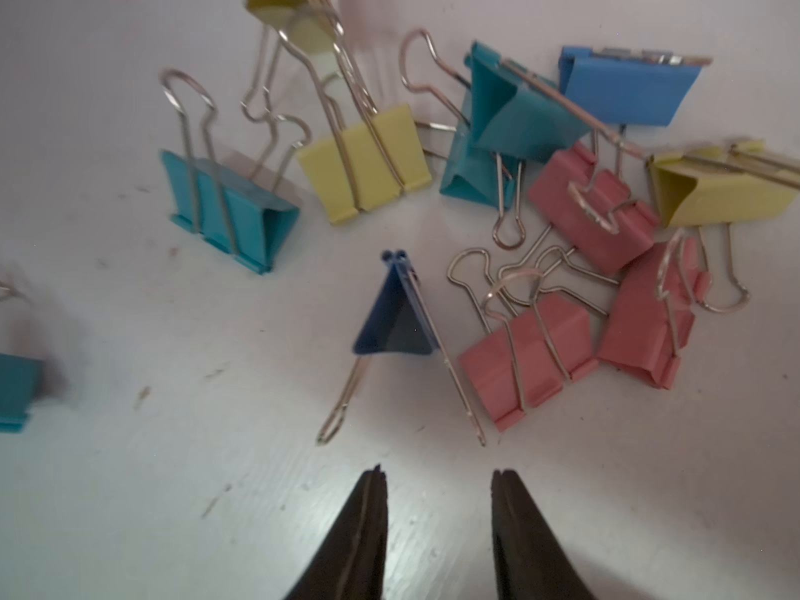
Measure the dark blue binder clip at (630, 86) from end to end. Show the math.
True size ≈ 5.3 cm
Edge pixels: (559, 83), (688, 90)
Size in the image = √((688 - 559)² + (90 - 83)²) = 129 px
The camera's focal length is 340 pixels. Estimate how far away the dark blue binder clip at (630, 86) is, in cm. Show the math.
Distance = focal length × true size / size in the image = 340 × 5.3 / 129 = 14.0 cm
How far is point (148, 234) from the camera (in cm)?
15.8
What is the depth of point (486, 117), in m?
0.131
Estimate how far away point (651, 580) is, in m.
0.139
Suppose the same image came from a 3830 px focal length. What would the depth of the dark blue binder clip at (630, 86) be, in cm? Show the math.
Distance = focal length × true size / size in the image = 3830 × 5.3 / 129 = 157.4 cm
